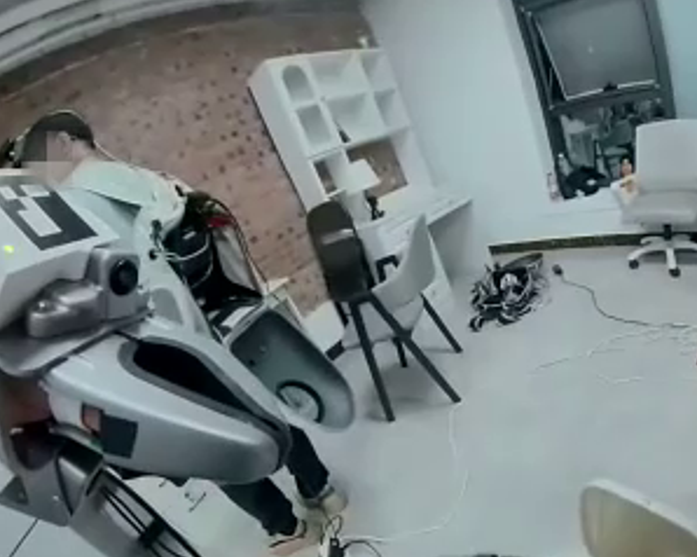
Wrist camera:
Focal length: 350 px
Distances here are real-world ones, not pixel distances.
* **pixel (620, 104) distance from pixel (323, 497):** 3.11 m
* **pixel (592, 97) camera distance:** 2.23 m
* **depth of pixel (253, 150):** 2.47 m
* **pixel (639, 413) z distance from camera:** 0.86 m
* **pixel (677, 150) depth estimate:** 1.55 m
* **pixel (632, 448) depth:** 0.77 m
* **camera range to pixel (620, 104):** 2.09 m
